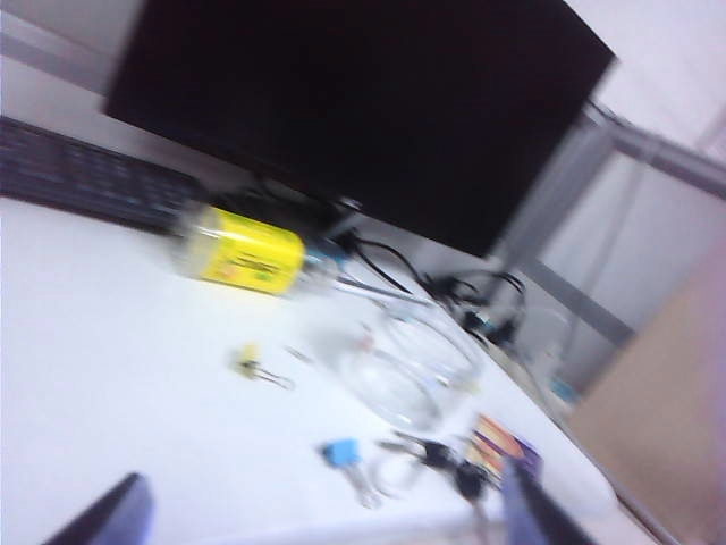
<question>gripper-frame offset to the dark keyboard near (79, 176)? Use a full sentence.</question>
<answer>Using the gripper's own axes, the move from the fingertips to the dark keyboard near (79, 176) is 0.246 metres left, 0.064 metres down and 0.364 metres forward.</answer>
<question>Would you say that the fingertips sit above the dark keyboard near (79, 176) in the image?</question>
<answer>No.</answer>
